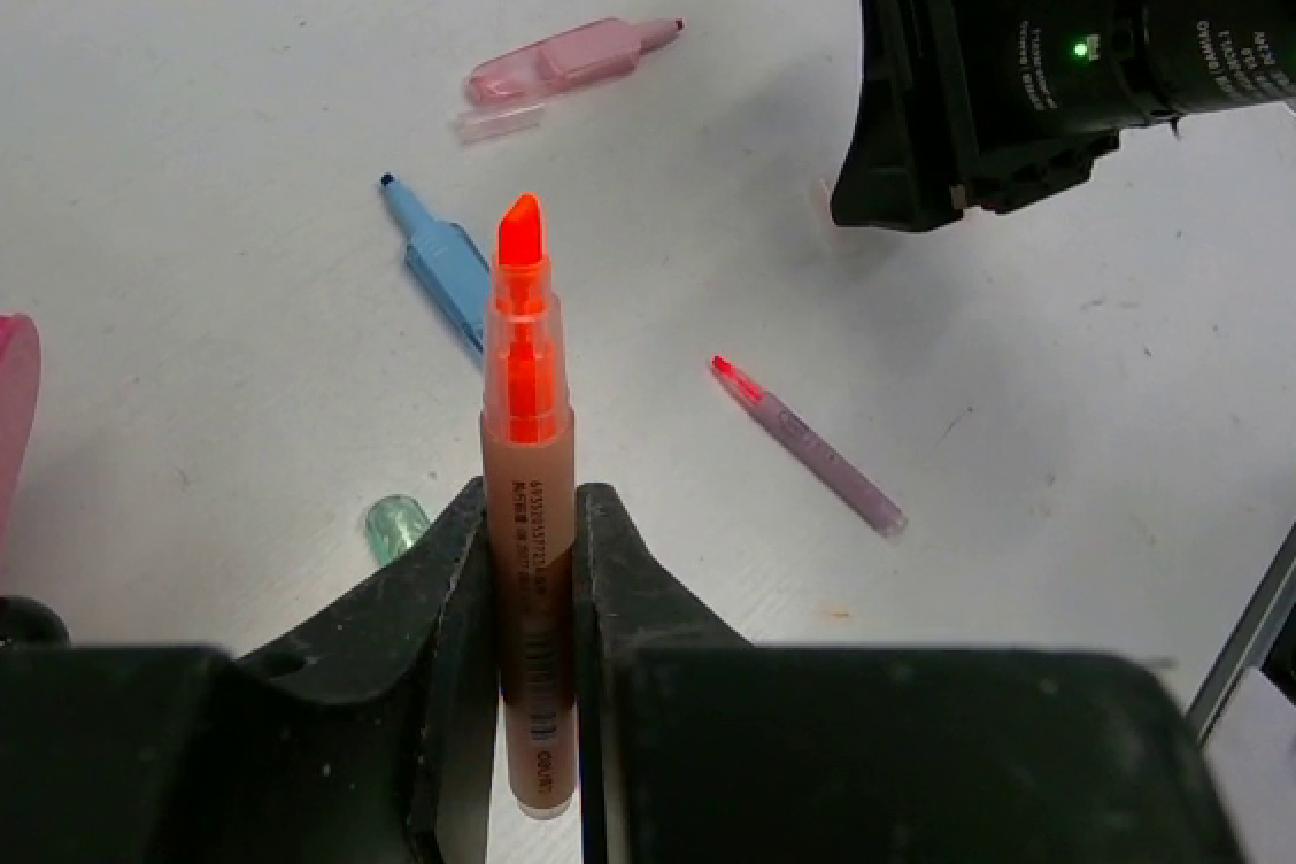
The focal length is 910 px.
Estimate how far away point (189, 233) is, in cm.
35.3
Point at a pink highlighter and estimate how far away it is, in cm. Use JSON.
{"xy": [589, 54], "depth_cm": 41.6}
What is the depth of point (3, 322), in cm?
23.4
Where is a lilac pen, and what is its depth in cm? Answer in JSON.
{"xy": [784, 426], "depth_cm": 38.0}
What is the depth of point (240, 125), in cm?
37.3
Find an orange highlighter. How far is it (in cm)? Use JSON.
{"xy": [529, 414], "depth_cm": 9.9}
